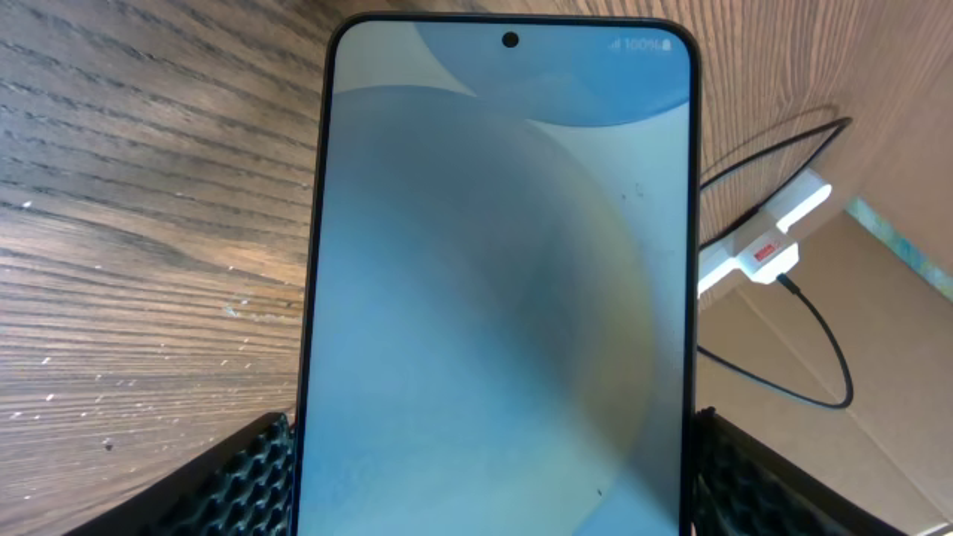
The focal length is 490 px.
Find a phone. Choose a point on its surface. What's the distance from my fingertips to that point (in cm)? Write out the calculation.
Where the fingertips would meet: pixel (472, 440), depth ≈ 9.5 cm
Phone: pixel (498, 384), depth ≈ 8.5 cm
Ahead = object depth − fingertip depth = 8.5 − 9.5 = -1.0 cm
Right of the fingertips ≈ 0.5 cm
Down from the fingertips ≈ -1.3 cm
Total distance = √(ahead² + right² + down²) = √((-1.0)² + 0.5² + (-1.3)²) = 1.7 cm
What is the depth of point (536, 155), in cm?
8.3
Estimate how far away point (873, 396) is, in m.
0.754
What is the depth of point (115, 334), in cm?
15.1
